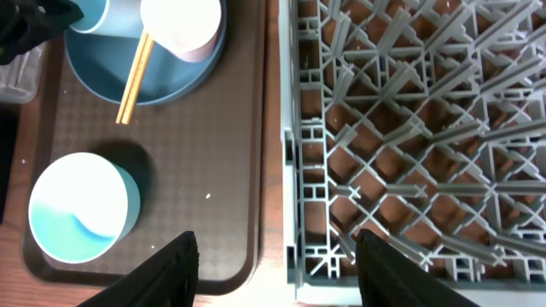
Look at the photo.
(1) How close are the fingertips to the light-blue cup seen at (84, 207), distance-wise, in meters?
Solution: About 0.348 meters
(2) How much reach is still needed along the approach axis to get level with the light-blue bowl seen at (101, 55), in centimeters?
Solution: About 30.7 centimeters
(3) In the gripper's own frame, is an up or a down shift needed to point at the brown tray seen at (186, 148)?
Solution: Down
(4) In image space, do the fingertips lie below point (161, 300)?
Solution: Nope
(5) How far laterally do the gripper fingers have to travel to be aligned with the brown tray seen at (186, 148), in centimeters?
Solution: Left by 10.6 centimeters
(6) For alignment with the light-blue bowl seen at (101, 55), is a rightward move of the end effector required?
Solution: Nope
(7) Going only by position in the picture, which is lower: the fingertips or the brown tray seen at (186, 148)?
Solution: The fingertips
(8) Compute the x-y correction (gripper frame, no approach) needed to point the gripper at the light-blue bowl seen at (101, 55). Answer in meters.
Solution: Left by 0.224 meters, then up by 0.038 meters
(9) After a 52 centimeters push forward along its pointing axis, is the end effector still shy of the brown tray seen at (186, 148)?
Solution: Nope
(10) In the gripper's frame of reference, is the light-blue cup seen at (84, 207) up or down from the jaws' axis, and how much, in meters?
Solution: Down by 0.137 meters
